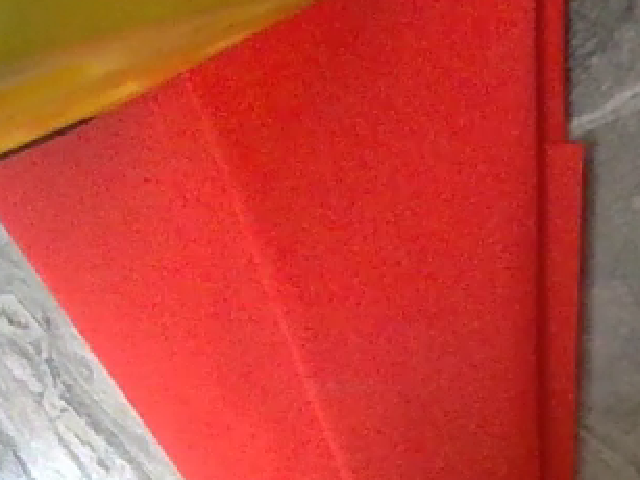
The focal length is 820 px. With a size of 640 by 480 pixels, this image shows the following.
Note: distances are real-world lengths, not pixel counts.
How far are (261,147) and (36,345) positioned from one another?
2.51 inches

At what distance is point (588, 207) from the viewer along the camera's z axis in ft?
0.219

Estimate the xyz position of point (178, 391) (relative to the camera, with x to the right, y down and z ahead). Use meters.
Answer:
(-0.018, 0.020, 0.107)

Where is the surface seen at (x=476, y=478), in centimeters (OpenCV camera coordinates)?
(1.5, 2.3, 7.7)

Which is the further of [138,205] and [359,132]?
[138,205]

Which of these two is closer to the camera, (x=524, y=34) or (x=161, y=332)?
(x=524, y=34)

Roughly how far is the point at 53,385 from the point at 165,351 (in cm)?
3.2

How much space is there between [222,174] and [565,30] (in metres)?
0.041

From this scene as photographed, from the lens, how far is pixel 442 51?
70 mm

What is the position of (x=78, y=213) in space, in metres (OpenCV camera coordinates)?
(-0.031, -0.003, 0.112)

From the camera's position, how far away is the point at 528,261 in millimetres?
69

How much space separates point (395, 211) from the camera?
2.99 inches

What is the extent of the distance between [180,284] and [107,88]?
3.3 cm

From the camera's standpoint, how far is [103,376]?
120 millimetres

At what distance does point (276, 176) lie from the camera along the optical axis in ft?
0.278

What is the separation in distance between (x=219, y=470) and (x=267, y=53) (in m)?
0.053

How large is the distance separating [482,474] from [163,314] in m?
0.047

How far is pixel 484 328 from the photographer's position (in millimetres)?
73

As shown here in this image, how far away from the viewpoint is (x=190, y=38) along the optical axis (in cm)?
6.5

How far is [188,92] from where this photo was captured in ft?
0.301
